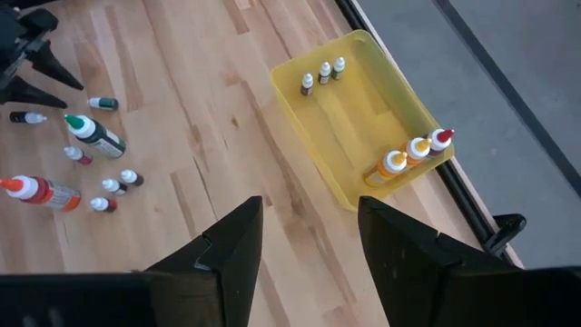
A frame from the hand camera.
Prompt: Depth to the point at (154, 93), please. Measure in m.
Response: About 0.509 meters.

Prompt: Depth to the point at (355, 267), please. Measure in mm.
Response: It's about 440 millimeters away.

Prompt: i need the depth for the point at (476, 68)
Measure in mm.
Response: Maybe 1584 millimeters.

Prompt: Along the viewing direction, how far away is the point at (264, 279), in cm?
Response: Around 42.9 centimeters.

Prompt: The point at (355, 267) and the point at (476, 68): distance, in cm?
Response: roughly 160.5 centimeters

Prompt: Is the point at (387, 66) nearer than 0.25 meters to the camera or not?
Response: No

